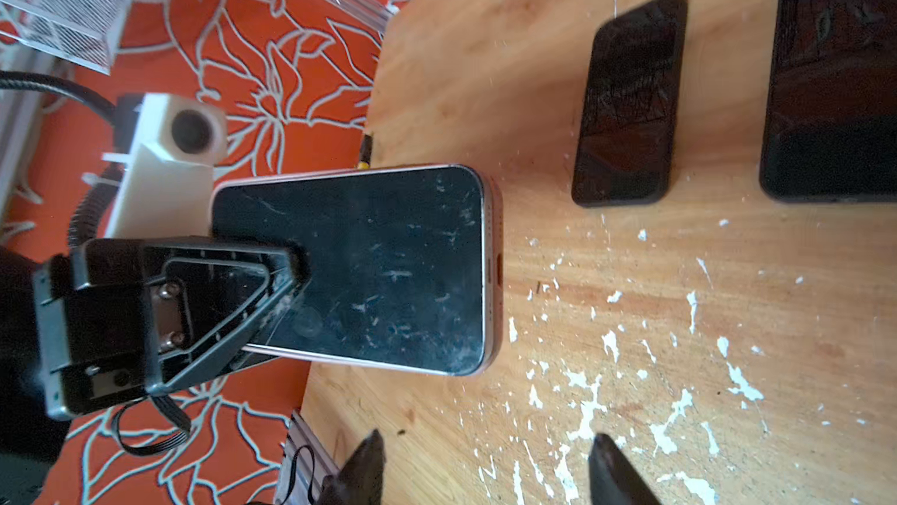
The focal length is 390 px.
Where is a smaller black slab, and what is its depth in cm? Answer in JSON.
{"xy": [629, 103], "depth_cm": 29.2}
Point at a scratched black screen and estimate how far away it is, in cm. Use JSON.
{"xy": [375, 267], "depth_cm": 15.4}
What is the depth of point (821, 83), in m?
0.204
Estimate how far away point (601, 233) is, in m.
0.297
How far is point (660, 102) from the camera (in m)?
0.273
